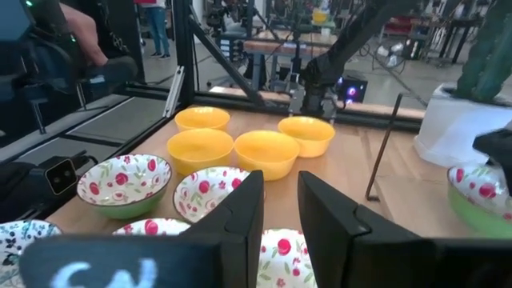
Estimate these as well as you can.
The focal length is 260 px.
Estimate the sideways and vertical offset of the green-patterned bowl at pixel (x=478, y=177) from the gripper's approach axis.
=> right 31.1 centimeters and down 12.2 centimeters
